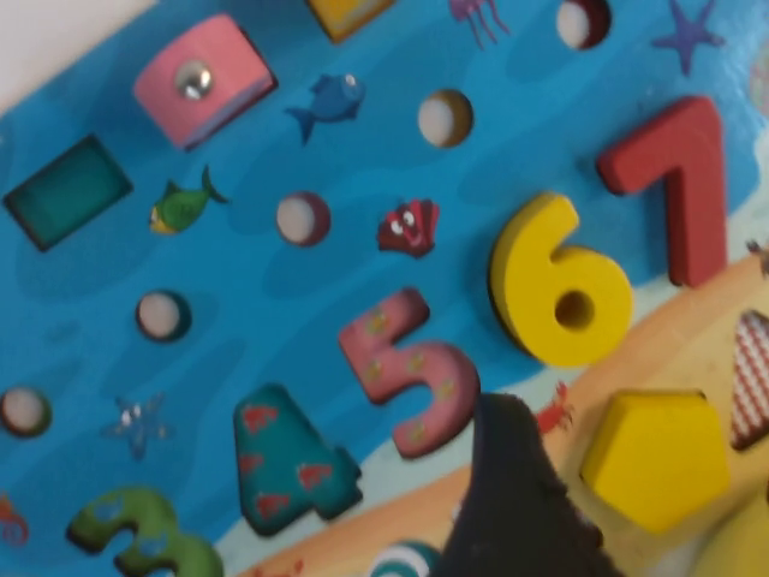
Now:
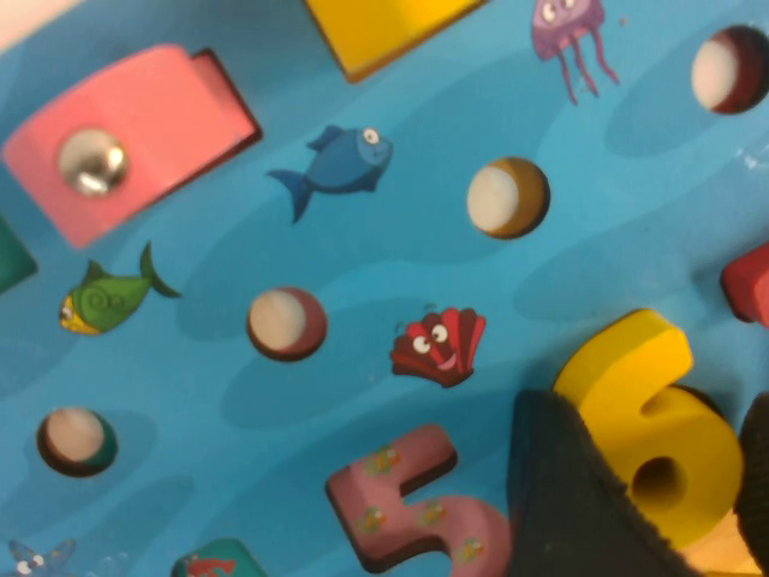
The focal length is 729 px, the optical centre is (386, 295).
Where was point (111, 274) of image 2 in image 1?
[182, 189]
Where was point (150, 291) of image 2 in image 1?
[209, 200]
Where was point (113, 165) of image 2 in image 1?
[204, 82]
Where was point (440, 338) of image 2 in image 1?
[409, 222]
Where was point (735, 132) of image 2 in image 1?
[591, 62]
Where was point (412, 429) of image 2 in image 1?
[396, 291]
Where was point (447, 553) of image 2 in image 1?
[429, 388]
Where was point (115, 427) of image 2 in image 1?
[190, 303]
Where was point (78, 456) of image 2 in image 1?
[162, 329]
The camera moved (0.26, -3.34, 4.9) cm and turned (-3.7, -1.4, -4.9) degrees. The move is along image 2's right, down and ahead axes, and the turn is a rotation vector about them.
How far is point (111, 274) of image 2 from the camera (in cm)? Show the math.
In image 1: (182, 189)
Lens distortion: small
Without the rotation = (182, 189) rotated by (3.7, 1.4, 4.9) degrees = (211, 125)
Parallax in y = 125 - 274 = -149 px
Pixels from centre = 125 - 295 = -170 px
Depth = (focal length * move down - pixels from centre * move ahead) / parallax = (729 * (-3.34) - (-170) * 4.9) / (-149) = (-2434.86 - (-833)) / (-149) = -1601.86 / (-149) = 10.8 cm
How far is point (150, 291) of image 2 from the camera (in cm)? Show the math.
In image 1: (209, 200)
Lens distortion: small
Without the rotation = (209, 200) rotated by (3.7, 1.4, 4.9) degrees = (237, 138)
Parallax in y = 138 - 291 = -153 px
Pixels from centre = 138 - 295 = -157 px
Depth = (focal length * move down - pixels from centre * move ahead) / parallax = (729 * (-3.34) - (-157) * 4.9) / (-153) = (-2434.86 - (-769.3)) / (-153) = -1665.56 / (-153) = 10.9 cm
